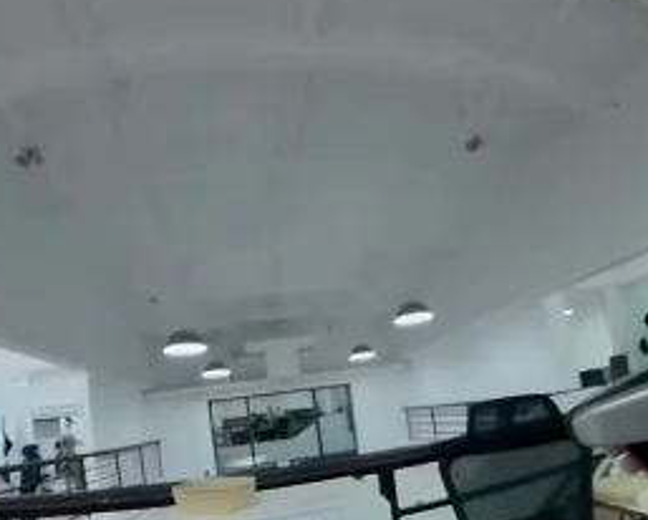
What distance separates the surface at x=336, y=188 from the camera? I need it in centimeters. 377.1 centimeters
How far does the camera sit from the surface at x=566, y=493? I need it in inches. 36.3 inches
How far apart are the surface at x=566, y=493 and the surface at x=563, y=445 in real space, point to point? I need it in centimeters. 15.7 centimeters
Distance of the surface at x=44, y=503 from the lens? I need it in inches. 37.4 inches
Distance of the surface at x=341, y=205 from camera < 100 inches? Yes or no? no
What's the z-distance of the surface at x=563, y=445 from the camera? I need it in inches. 39.5 inches
